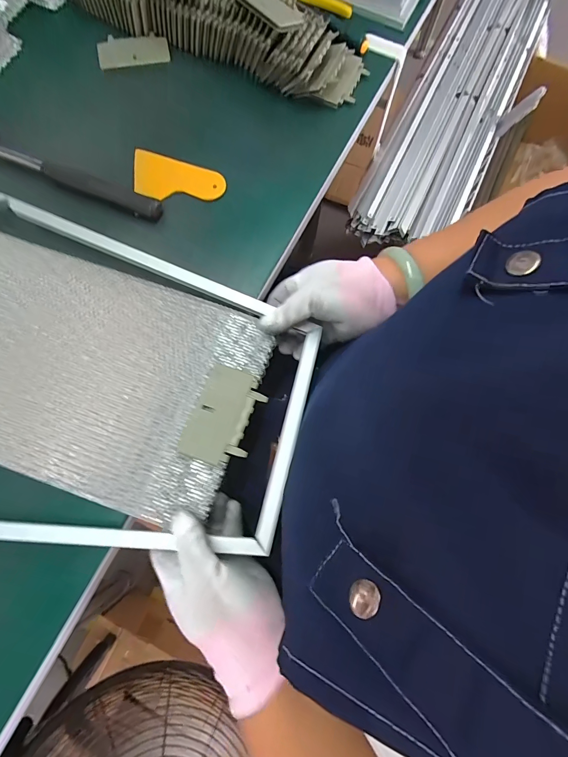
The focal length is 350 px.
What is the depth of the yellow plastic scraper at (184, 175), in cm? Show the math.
Edge pixels: (133, 164), (225, 192)
Actual span ≈ 10.8 cm
Span in the image = √((225 - 133)² + (192 - 164)²) = 96 px
Distance = focal length × actual span / span in the image = 350 × 10.8 / 96 = 39.4 cm
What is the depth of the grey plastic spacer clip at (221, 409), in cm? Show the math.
Edge pixels: (244, 371), (202, 462)
Actual span ≈ 8.9 cm
Span in the image = √((244 - 202)² + (462 - 371)²) = 100 px
Distance = focal length × actual span / span in the image = 350 × 8.9 / 100 = 31.1 cm
